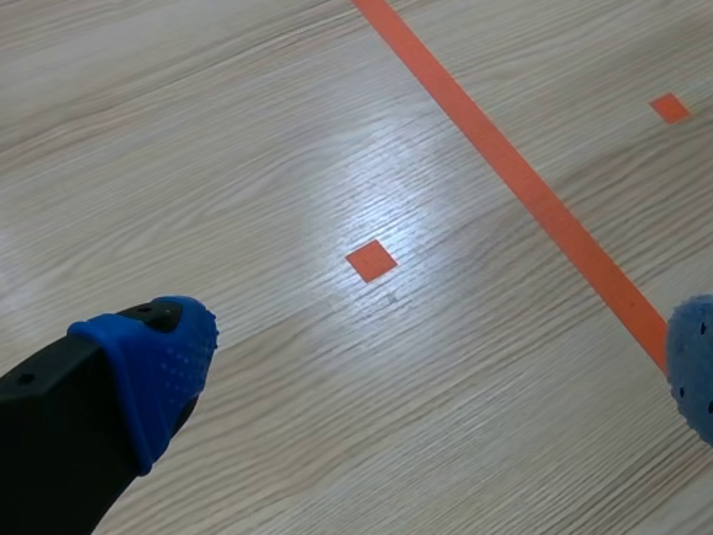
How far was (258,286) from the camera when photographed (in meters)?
0.294

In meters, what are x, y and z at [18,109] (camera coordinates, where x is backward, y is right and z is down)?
(-0.351, -0.198, -0.092)

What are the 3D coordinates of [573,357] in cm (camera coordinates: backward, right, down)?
(-26.9, 10.6, 4.4)

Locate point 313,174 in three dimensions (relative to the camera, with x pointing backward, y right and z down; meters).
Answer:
(-0.322, -0.023, -0.051)

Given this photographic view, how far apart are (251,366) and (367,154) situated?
0.442 ft

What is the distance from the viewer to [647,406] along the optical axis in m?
0.257

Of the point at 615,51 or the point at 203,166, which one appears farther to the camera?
the point at 615,51

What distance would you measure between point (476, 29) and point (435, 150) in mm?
98

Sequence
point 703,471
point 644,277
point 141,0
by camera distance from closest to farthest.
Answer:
point 703,471, point 644,277, point 141,0

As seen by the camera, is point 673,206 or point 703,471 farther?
point 673,206

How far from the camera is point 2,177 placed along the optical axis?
1.082 ft

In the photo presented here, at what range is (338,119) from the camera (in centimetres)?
33.8

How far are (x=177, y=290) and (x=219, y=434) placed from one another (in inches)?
3.05

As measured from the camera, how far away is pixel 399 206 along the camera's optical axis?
12.23 inches

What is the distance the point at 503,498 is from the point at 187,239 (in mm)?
203

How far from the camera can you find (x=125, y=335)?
8.7 cm

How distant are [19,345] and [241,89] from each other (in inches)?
7.29

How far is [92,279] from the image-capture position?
0.982ft

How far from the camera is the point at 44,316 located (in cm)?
29.1

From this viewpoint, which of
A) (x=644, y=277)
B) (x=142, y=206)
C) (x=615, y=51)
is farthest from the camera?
(x=615, y=51)

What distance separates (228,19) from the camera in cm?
37.7

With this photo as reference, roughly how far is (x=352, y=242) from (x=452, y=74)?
0.130 m

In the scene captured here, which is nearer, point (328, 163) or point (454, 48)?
point (328, 163)
